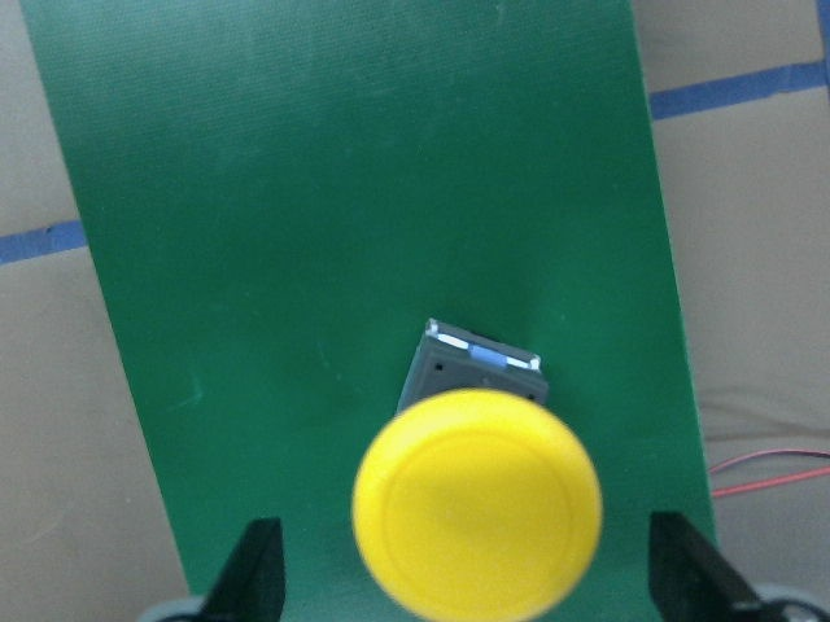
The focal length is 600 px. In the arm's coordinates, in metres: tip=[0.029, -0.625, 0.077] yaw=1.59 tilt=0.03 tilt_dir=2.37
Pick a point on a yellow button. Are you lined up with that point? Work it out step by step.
Yellow button: at (476, 504)
Going straight down, the gripper lands at: (461, 528)
Offset right in the picture ≈ 0.000 m
Offset up in the picture ≈ 0.019 m
Picture right, in the arm's axes = (cos(yaw), sin(yaw)) = (cos(1.59), sin(1.59)) = (-0.019, 1.000)
Picture up, in the arm's axes = (-sin(yaw), cos(yaw)) = (-1.000, -0.019)
Move = offset right * picture right + offset up * picture up = 0.000 * (-0.019, 1.000) + 0.019 * (-1.000, -0.019) = (-0.019, 0.000) m
Goal = tip + move = (0.029, -0.625) + (-0.019, 0.000) = (0.010, -0.625) m
Distance to move = sqrt((-0.019)^2 + 0.000^2) = 0.019 m
Lined up (within 0.02 m)? 0.019 < 0.02, so yes
